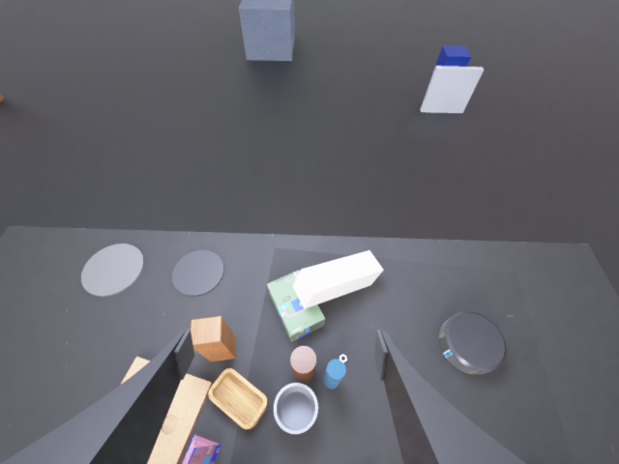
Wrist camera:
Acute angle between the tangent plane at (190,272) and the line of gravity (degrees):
90
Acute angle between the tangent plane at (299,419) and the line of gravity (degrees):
90
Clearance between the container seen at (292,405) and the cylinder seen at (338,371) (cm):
2
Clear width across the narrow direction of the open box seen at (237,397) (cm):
4
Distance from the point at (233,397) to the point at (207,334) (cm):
11
